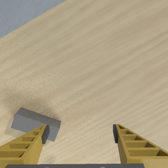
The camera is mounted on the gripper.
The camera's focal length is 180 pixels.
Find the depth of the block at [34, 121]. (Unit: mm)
It's about 261 millimetres away.

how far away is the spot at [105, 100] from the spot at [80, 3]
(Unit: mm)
approx 151 millimetres

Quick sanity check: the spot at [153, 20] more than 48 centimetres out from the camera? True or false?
false

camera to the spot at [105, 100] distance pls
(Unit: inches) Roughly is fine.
About 11 inches.

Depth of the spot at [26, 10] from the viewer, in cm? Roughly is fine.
Its depth is about 25 centimetres.

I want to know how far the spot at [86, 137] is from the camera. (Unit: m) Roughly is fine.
Depth: 0.30 metres.

